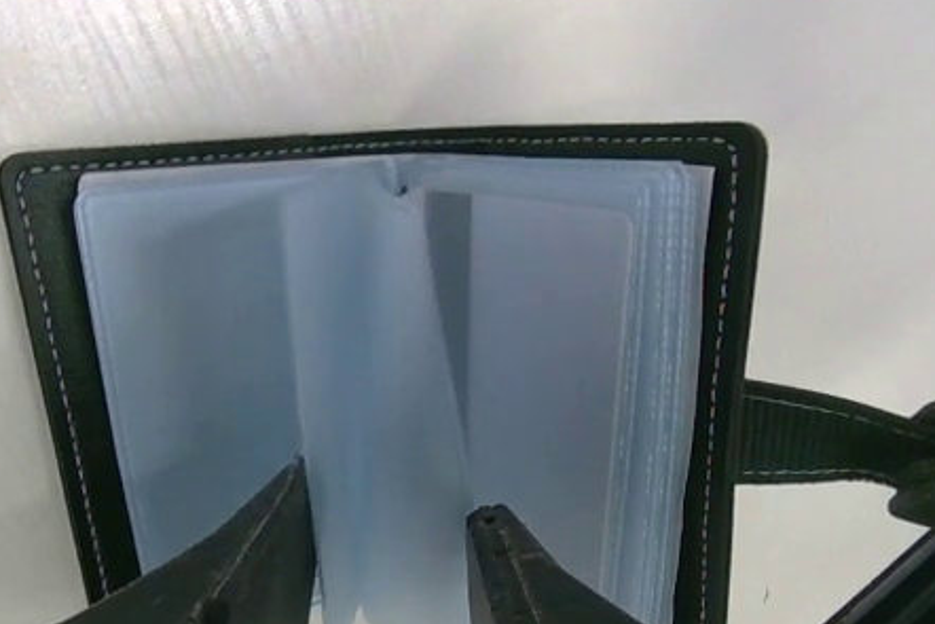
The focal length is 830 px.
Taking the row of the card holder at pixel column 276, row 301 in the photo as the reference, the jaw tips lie below it.
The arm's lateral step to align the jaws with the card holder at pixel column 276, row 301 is 2.3 centimetres to the left.
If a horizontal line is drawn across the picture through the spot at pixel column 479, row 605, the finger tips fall above it.
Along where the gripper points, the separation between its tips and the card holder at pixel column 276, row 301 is 3.8 centimetres.
